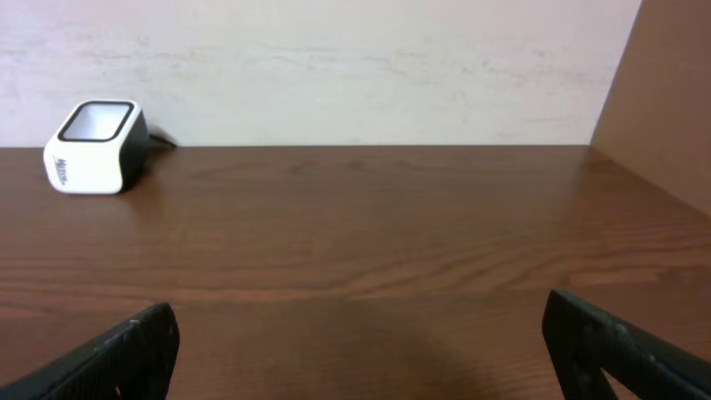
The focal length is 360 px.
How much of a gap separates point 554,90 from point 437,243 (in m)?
0.393

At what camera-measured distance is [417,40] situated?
0.535 m

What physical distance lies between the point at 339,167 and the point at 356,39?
0.617 ft

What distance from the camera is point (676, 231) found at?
43.2 cm

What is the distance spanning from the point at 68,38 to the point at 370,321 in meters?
0.552

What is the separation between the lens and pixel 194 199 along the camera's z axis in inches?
17.59

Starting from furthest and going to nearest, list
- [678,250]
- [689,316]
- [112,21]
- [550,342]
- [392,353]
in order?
[112,21], [678,250], [689,316], [392,353], [550,342]

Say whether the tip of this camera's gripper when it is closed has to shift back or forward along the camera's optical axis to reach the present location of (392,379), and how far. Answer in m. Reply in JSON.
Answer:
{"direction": "forward", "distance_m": 0.159}

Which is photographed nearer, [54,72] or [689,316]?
[689,316]

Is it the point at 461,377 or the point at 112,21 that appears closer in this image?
the point at 461,377

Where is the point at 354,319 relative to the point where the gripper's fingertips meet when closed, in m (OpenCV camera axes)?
(0.002, 0.065, 0.203)

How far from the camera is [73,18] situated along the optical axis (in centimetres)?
47.9

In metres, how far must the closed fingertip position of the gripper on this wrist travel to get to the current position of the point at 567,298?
0.054

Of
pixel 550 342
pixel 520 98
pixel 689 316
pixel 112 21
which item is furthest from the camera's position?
pixel 520 98

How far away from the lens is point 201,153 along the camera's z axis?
21.98 inches

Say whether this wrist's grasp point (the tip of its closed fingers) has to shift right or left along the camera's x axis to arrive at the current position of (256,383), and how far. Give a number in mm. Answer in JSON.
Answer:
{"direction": "left", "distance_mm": 66}

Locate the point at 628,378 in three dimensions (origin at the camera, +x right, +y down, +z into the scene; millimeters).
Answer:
(51, 33, 66)

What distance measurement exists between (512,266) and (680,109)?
1.211 ft

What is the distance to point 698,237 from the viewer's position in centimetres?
42.2

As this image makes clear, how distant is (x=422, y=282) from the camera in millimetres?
338

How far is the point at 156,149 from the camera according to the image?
56.7 centimetres

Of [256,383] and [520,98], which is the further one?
[520,98]

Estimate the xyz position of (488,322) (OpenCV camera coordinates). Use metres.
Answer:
(0.114, 0.104, 0.301)

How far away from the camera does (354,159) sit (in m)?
0.565

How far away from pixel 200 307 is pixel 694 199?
2.031 feet

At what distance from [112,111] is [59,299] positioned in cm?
27.1

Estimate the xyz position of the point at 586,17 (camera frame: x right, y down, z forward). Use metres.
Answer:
(0.354, -0.275, 0.540)
